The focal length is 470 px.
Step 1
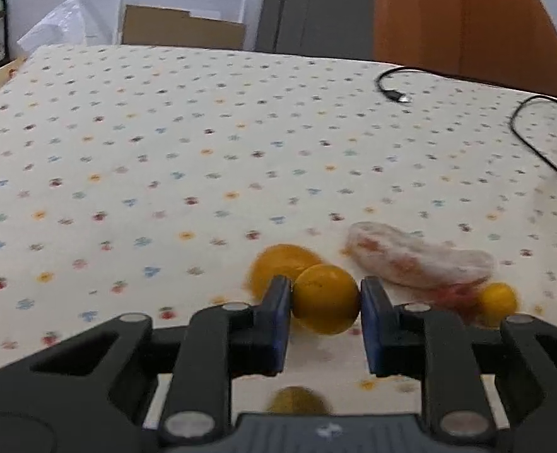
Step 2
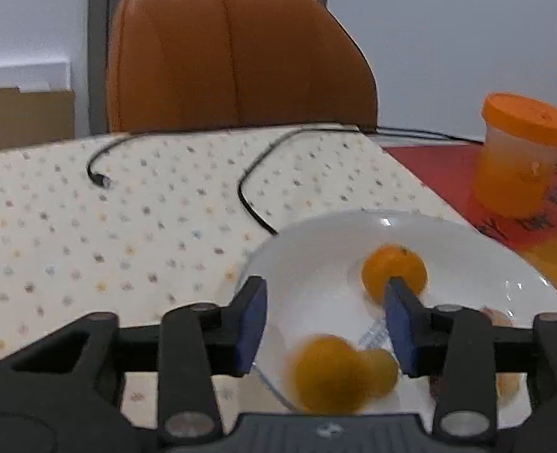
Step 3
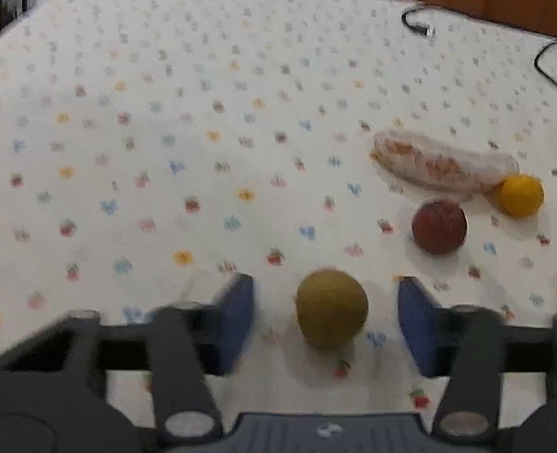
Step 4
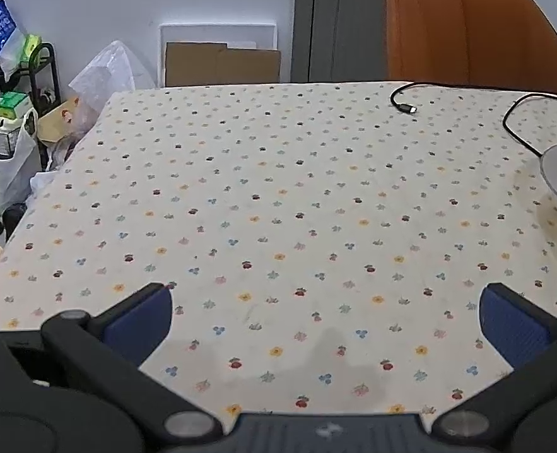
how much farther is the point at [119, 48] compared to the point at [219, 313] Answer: 126.4 centimeters
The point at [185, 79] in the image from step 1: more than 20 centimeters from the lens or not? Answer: Yes
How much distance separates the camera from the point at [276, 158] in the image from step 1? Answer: 33.7 centimeters
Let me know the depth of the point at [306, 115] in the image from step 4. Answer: 55.6 centimeters
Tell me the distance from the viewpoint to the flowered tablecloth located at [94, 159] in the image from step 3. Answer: 22.4 centimeters
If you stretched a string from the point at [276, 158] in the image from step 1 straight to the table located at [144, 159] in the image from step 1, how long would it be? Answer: 9.4 centimeters
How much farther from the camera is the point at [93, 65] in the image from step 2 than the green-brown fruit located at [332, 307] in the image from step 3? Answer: 134.1 centimeters
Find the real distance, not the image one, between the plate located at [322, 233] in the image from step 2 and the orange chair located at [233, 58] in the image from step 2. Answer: 45.9 centimeters
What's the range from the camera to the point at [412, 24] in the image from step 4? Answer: 68.3 centimeters
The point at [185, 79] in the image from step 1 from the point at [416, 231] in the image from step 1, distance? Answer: 26.3 centimeters
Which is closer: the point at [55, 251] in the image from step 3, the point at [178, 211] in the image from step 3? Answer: The point at [55, 251] in the image from step 3
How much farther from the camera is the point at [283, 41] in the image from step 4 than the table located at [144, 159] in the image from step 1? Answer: 142.9 centimeters
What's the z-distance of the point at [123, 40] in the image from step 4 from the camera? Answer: 170.5 centimeters
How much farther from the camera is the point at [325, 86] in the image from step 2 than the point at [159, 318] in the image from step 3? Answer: 65.0 centimeters
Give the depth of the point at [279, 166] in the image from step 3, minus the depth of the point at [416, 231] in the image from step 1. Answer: -5.3 centimeters
